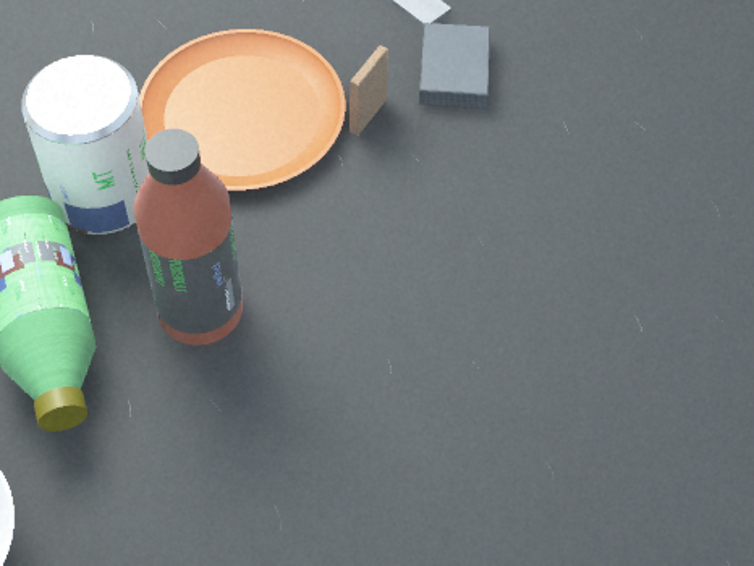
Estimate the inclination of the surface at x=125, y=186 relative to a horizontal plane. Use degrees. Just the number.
90
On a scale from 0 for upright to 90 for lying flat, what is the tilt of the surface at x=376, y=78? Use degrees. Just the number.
1
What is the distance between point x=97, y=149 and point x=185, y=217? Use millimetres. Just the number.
109
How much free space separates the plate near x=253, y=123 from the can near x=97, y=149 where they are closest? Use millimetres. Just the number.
5
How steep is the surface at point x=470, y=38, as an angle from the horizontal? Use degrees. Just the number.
0
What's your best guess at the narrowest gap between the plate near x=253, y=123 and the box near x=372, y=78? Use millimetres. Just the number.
5
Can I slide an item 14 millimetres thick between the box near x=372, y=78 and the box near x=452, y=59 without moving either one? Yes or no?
Yes.
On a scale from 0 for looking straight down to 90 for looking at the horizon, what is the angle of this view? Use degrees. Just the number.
32
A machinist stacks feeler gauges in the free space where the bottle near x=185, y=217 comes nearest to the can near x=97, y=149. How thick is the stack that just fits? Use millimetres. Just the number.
53
